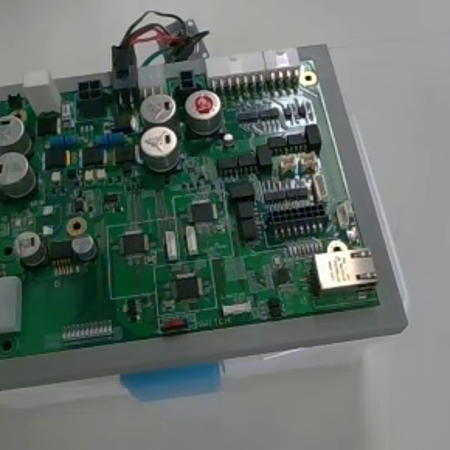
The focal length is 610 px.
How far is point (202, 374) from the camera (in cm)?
29.6
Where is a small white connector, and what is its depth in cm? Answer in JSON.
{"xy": [3, 297], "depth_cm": 27.0}
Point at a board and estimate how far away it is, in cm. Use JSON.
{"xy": [259, 211], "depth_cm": 29.2}
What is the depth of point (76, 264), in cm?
28.3
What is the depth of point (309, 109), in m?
0.32
